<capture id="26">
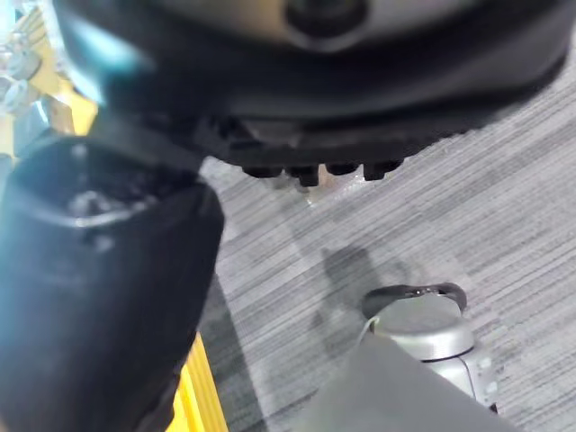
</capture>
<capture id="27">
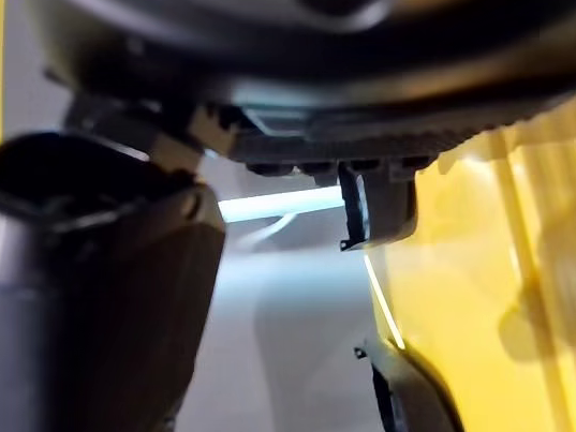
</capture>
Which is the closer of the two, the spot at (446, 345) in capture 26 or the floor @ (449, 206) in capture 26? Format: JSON {"result": "spot at (446, 345) in capture 26"}
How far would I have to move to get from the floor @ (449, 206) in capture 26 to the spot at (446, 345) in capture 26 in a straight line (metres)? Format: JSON {"result_m": 0.385}
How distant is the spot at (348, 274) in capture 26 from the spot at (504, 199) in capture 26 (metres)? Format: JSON {"result_m": 0.332}
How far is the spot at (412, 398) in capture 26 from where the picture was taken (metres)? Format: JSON {"result_m": 0.139}
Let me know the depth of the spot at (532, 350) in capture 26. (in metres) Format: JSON {"result_m": 0.470}
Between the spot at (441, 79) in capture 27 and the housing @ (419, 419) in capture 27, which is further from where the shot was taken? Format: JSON {"result": "housing @ (419, 419) in capture 27"}
